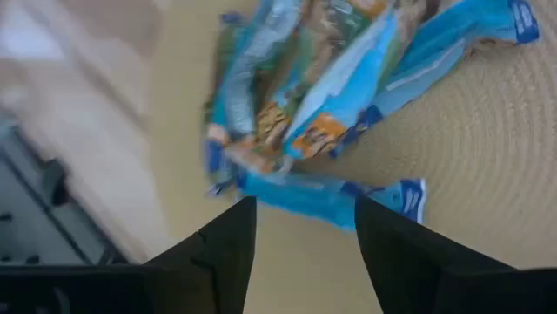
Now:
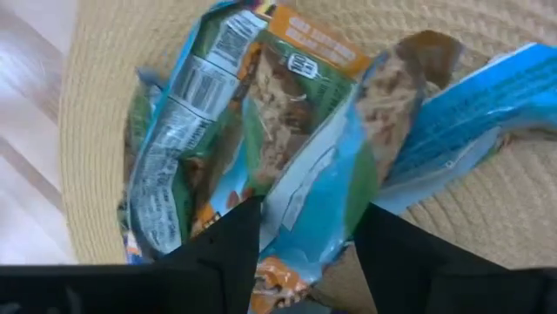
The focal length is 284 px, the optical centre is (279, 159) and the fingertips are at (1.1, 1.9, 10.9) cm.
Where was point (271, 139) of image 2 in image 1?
[317, 55]
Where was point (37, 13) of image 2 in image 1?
out of view
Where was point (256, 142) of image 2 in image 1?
[307, 57]
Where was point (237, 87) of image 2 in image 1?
[298, 20]
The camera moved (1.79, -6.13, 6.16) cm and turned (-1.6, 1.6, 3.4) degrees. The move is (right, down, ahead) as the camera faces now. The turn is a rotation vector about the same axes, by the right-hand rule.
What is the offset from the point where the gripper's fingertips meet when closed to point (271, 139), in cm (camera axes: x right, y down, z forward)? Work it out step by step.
Match in image 1: (317, 55)
Lens distortion: small
Corrected for the turn = (317, 55) rotated by (1.6, -1.6, -3.4) degrees = (303, 44)
Parallax in y = 44 − 139 = -95 px
Pixels from centre = 44 − 159 = -115 px
Depth = (focal length × move down − pixels from centre × move ahead) ÷ parallax = (284 × (-6.13) − (-115) × 6.16) ÷ (-95) = (-1740.92 − (-708.4)) ÷ (-95) = -1032.52 ÷ (-95) = 10.9 cm
Right of the camera = (x − centre x) × depth ÷ focal length = (271 − 279) × 10.9 ÷ 284 = -0.3 cm
Down from the camera = (y − centre y) × depth ÷ focal length = (139 − 159) × 10.9 ÷ 284 = -0.8 cm
From the fingertips = (right, down, depth) − fingertips = (-0.3, -0.8, 10.9) − (1.1, 1.9, 10.9) = (-1.4, -2.7, 0.0) cm
Would the fingertips close on that exact spot? no
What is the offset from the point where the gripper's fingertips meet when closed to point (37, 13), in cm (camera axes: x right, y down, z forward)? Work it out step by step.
Match in image 1: out of view, so can't triangulate
Depth ≈ 17.5 cm
Right of the camera ≈ -15.1 cm
Down from the camera ≈ -9.1 cm
From the fingertips = (right, down, depth) − fingertips = (-15.1, -9.1, 17.5) − (1.1, 1.9, 10.9) = (-16.2, -11.0, 6.6) cm
Would the fingertips close on that exact spot? no
